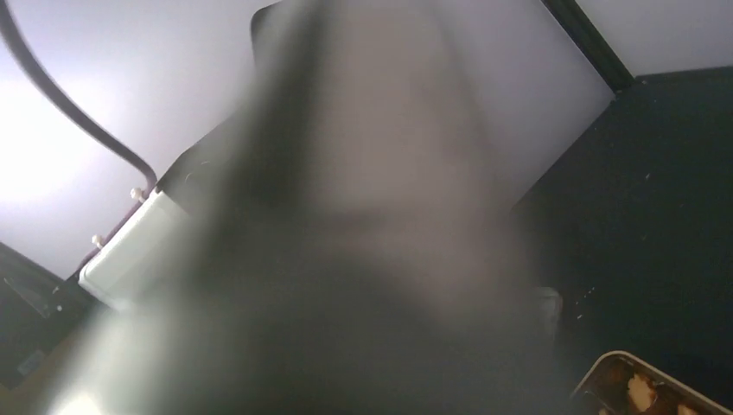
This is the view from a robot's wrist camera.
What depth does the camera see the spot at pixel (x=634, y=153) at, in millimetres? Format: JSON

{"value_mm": 557}

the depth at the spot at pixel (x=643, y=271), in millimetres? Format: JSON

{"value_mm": 425}

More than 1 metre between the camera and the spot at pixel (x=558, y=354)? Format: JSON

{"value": false}

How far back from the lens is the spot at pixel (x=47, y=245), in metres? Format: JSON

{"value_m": 0.687}

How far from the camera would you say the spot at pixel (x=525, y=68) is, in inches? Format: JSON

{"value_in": 28.1}

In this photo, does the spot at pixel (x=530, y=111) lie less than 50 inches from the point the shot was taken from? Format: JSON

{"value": true}

